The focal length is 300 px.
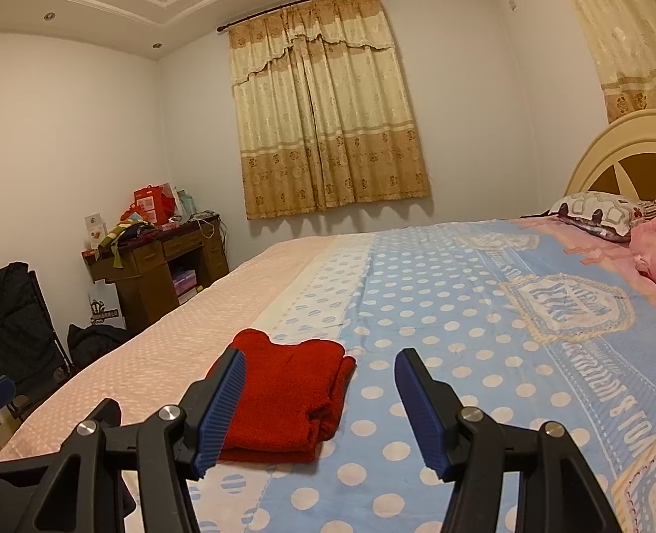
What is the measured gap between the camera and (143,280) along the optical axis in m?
1.712

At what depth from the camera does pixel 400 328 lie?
58.2cm

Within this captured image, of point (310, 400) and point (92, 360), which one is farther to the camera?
point (92, 360)

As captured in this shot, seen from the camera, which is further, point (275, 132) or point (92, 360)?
point (275, 132)

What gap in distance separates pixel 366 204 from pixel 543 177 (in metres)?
1.516

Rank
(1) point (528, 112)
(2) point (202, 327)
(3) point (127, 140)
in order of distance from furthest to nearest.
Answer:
(3) point (127, 140) > (1) point (528, 112) > (2) point (202, 327)

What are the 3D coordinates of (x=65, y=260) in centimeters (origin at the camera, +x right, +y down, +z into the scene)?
(-186.6, -6.2, 155.5)

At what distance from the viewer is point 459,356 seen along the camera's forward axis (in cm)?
45.1

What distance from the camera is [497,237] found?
42.88 inches

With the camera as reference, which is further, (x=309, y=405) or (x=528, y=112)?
(x=528, y=112)

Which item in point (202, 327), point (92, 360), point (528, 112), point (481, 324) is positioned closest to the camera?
point (481, 324)

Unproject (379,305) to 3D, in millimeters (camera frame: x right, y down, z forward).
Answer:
(122, 92, 702)

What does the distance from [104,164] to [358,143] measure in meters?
2.120

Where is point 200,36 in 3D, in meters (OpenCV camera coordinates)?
(-1.270, -2.381, 2.225)

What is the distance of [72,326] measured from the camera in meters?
1.522

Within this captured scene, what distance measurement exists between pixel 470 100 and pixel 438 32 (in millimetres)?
679

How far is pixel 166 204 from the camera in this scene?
2.374 meters

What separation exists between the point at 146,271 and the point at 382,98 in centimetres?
215.3

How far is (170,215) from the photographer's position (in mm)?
2410

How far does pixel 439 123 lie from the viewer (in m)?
2.096

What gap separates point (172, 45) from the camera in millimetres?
2217

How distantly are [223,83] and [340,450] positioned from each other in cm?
297.7

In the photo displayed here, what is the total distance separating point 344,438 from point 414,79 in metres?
2.513
